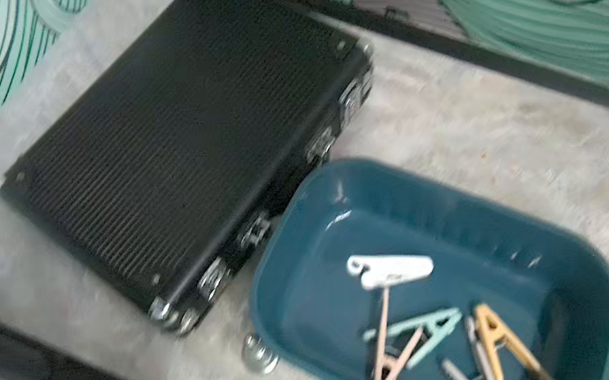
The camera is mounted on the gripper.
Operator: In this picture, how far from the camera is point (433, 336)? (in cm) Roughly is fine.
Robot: 34
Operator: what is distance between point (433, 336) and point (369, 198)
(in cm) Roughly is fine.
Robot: 12
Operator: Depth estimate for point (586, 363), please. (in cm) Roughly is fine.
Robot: 30
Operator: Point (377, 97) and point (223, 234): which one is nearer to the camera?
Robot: point (223, 234)
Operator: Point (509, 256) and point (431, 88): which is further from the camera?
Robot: point (431, 88)
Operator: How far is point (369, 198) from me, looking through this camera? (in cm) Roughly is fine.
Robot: 41
